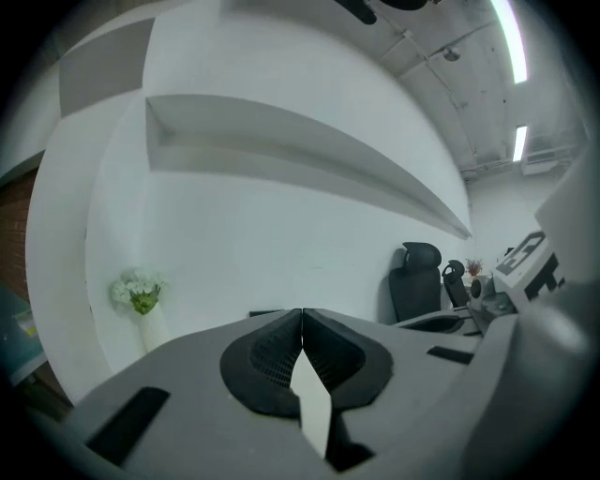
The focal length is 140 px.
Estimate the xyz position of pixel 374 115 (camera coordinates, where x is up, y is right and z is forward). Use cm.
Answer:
(53.6, 32.1, 45.5)

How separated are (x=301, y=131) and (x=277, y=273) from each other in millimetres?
456

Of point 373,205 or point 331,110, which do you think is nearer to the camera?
point 331,110

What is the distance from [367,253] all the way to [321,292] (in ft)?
0.954

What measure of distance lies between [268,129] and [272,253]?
39.0 centimetres

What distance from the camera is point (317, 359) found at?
80 mm

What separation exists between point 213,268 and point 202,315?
14.4 centimetres

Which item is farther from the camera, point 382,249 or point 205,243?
point 382,249

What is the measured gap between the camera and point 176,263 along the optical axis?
1.024 ft

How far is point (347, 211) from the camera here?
568mm

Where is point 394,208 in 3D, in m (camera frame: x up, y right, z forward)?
(0.177, 0.543, 0.724)

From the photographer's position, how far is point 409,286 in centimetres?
61.6

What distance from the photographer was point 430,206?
0.920 m

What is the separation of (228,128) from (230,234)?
0.334m

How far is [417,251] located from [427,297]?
295 mm

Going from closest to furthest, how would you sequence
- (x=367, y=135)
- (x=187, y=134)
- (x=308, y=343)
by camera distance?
(x=308, y=343)
(x=187, y=134)
(x=367, y=135)

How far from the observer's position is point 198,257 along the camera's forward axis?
34.0cm

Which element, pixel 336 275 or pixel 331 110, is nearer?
pixel 331 110

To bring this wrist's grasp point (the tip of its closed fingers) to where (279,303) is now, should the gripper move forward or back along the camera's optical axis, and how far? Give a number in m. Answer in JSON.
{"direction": "forward", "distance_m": 0.319}

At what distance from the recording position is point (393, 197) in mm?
727

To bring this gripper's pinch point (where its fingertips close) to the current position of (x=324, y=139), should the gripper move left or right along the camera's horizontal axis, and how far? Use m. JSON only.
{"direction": "right", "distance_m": 0.073}

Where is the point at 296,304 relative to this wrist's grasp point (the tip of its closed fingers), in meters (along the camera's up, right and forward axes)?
(-0.169, -0.021, 0.345)

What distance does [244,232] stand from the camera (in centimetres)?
40.0

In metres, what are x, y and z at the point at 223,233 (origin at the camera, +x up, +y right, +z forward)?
(0.015, -0.219, 0.375)

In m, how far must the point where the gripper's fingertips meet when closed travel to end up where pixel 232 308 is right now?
0.365

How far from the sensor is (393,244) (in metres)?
0.702

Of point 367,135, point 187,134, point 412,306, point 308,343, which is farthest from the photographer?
point 412,306
